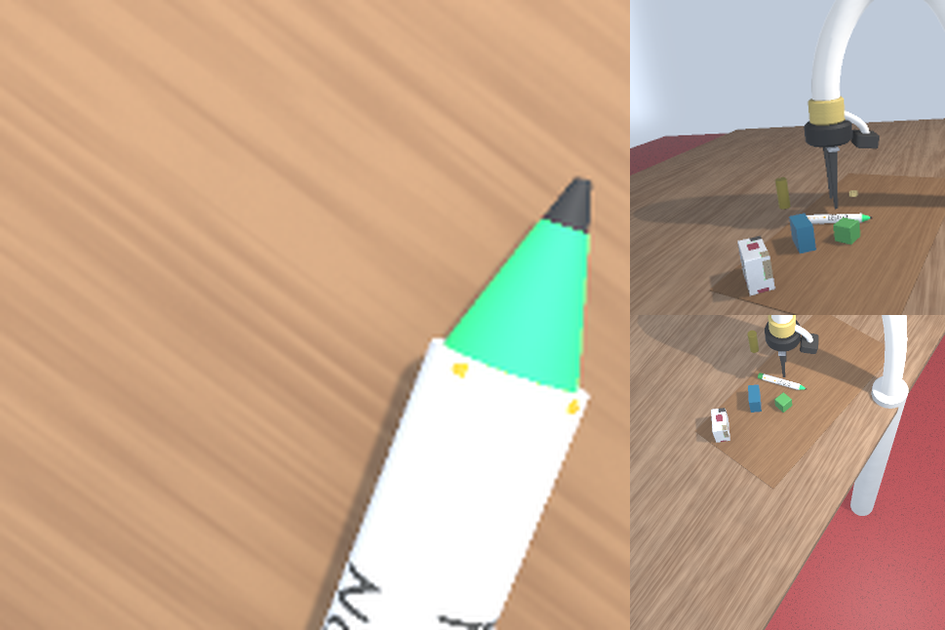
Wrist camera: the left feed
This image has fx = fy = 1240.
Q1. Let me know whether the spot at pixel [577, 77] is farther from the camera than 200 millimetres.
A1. no

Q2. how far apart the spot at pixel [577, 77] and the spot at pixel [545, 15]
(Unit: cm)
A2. The distance is about 0.7 centimetres.

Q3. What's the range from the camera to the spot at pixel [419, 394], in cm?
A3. It's about 12.3 centimetres away.

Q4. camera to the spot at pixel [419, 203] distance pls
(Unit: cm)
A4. 13.0 centimetres.

